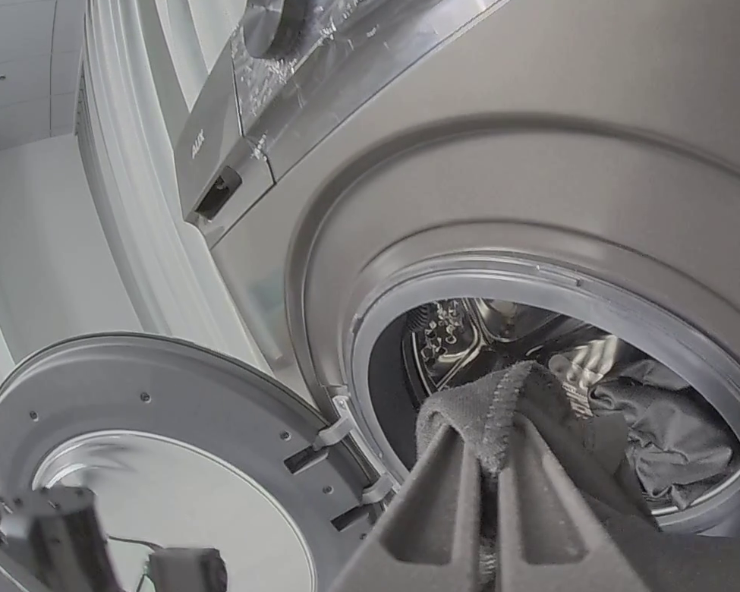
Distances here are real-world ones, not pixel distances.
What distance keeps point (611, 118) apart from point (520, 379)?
0.327 feet

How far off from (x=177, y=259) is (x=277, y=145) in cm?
159.8

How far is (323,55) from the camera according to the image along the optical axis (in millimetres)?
189

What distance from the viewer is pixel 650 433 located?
1.005ft

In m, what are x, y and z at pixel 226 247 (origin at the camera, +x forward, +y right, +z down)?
(0.420, -0.152, -0.046)

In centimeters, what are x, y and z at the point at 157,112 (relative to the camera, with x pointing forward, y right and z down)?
(133.4, -82.5, -62.4)

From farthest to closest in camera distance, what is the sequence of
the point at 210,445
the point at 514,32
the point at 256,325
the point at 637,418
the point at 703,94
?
the point at 256,325, the point at 210,445, the point at 637,418, the point at 514,32, the point at 703,94

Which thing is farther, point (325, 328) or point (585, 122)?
point (325, 328)

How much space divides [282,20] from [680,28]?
193 millimetres

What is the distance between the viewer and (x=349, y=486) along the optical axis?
0.383 metres

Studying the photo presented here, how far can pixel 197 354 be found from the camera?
1.232 feet

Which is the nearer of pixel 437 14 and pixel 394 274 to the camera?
pixel 437 14

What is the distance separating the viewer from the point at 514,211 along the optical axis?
0.169 m

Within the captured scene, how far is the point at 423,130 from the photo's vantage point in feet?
0.574

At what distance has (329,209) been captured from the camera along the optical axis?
26.4 centimetres

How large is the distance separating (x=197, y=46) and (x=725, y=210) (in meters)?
1.536

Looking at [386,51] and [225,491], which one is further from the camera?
[225,491]

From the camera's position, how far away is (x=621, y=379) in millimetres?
359

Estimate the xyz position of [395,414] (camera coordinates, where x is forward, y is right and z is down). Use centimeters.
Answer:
(35.9, 2.0, 10.6)

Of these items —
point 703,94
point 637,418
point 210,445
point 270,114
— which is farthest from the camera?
point 210,445

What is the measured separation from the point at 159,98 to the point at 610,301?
62.37 inches

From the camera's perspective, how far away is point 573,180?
0.140 m
